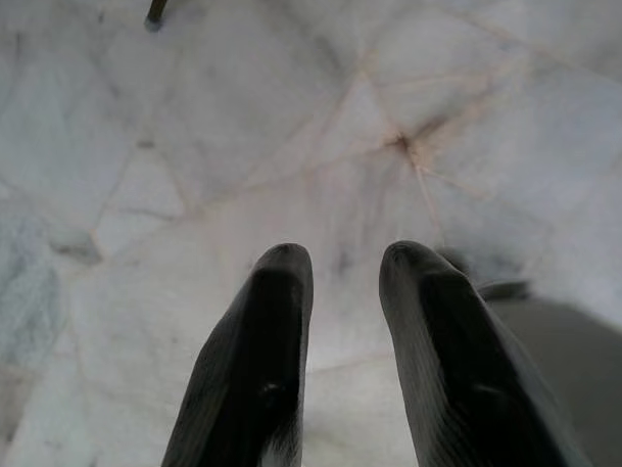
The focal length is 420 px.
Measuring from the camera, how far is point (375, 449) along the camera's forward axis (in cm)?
64.8

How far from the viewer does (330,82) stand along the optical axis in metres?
0.70

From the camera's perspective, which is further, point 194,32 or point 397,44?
point 194,32

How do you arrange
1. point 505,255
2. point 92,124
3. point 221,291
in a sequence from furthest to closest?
point 92,124 > point 221,291 > point 505,255

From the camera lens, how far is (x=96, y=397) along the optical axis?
795 mm

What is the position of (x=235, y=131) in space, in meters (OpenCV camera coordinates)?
(-0.136, -0.184, 0.743)

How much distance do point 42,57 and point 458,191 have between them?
0.89 meters

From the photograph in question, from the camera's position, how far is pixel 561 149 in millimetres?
615

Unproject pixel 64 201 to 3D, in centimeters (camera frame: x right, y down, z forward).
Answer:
(-50.0, -6.5, 84.2)

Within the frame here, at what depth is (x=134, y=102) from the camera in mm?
824

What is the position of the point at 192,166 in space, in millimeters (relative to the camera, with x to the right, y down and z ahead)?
(-218, -124, 761)

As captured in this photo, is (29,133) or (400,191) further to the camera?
(29,133)

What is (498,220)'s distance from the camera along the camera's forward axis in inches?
24.80

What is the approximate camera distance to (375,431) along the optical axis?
25.56 inches

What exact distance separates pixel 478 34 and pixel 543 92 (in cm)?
13.9

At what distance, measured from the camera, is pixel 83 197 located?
2.727 feet

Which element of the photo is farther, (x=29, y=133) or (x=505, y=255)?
(x=29, y=133)

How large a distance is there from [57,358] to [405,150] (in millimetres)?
768

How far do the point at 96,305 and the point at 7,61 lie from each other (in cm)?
56.9

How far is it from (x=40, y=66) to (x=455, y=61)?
839 millimetres

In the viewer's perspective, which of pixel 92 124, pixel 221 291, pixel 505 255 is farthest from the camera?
pixel 92 124

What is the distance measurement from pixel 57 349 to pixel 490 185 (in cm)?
85.3

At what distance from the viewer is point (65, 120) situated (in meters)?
0.86
